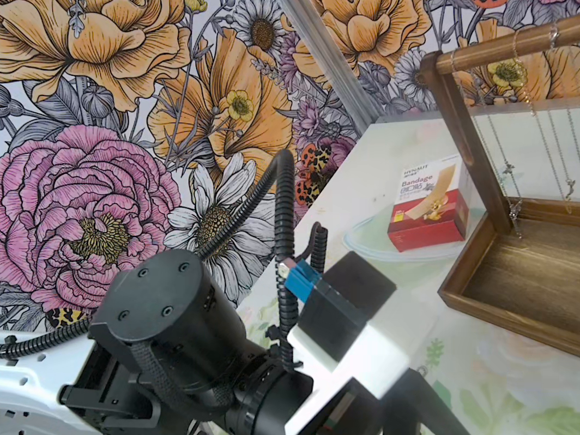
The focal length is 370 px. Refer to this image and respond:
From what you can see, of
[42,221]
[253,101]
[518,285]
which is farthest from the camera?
[253,101]

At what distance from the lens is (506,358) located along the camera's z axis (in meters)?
0.393

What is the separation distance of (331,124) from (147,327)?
0.809 meters

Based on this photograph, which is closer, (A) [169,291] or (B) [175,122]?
(A) [169,291]

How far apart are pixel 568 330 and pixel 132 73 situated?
74.9cm

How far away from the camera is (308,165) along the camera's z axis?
0.910 metres

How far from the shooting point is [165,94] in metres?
0.729

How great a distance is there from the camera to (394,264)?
0.582 metres

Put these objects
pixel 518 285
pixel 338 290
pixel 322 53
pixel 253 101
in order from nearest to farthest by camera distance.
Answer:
pixel 338 290 < pixel 518 285 < pixel 253 101 < pixel 322 53

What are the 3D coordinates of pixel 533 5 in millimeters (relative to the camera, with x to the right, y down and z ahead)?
(334, -268, 538)

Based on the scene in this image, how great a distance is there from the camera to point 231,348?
213 mm

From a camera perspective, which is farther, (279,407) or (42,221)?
(42,221)

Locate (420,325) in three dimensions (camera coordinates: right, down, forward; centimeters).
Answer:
(5.1, 4.0, 14.0)

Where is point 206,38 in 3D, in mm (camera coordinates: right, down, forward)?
(-164, -321, 755)

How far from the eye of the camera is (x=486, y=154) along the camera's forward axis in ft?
1.427

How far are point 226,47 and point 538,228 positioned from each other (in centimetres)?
63.4

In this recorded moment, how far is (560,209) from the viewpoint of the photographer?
435 mm

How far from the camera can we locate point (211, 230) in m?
0.808

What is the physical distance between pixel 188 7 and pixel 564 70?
641 millimetres

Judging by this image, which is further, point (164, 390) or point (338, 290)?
point (164, 390)

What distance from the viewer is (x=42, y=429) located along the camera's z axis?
1.211 feet

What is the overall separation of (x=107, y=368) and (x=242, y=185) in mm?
591
